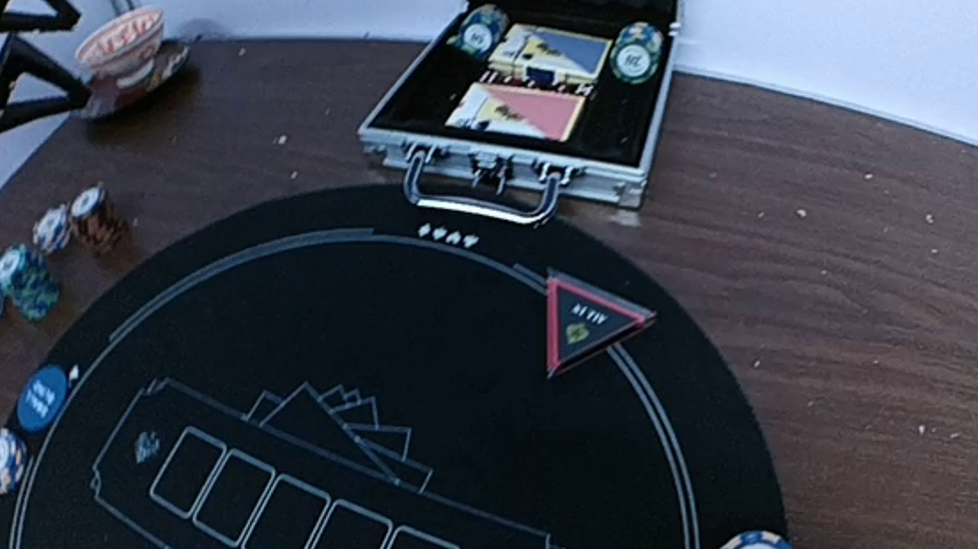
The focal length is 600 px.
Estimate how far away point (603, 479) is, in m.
0.282
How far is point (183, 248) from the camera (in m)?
0.386
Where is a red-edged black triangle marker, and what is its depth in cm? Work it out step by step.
Location: (587, 317)
Edges: (548, 324), (649, 324)
Apparent size = 649 - 548 = 101 px
Real size ≈ 5.6 cm
Depth = focal length · real size / apparent size = 600 · 5.6 / 101 = 33.3 cm
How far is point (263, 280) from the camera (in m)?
0.364
